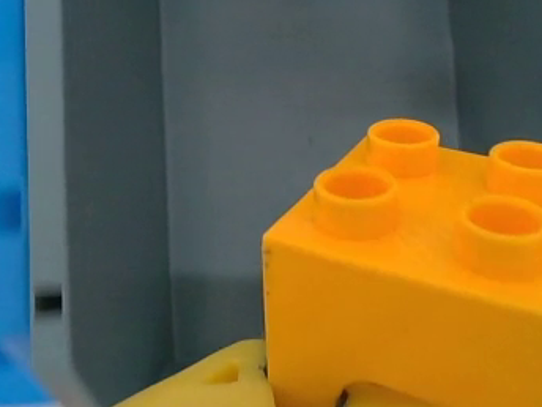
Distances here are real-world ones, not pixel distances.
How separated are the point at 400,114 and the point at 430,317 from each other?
0.209m

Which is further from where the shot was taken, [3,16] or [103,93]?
[103,93]

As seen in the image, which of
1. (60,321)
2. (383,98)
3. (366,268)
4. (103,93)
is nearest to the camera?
(366,268)

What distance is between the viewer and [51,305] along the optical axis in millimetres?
159

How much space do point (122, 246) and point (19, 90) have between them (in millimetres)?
62

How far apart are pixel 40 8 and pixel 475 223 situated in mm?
131

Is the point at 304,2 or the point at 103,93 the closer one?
the point at 103,93

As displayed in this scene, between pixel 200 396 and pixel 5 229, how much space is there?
4.16 inches

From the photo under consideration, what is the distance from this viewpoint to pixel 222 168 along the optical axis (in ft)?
0.879

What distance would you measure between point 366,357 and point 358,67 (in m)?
0.209

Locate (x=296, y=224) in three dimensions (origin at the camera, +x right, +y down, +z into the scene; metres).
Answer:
(0.003, 0.002, 0.071)

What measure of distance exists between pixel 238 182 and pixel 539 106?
0.131 metres

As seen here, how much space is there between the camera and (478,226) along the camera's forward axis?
0.068m

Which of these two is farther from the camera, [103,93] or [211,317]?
[211,317]

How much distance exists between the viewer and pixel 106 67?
0.635ft

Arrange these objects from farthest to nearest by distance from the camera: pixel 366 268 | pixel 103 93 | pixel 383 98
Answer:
pixel 383 98 > pixel 103 93 > pixel 366 268

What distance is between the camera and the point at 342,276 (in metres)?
0.066

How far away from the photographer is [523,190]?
0.076 m

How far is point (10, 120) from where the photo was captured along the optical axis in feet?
0.527

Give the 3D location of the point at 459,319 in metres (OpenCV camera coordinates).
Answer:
(0.019, 0.011, 0.062)

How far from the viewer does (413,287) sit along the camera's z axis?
6.3 centimetres

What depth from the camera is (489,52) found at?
0.215m

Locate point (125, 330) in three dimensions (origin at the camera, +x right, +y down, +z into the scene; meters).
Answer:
(-0.046, 0.040, 0.202)
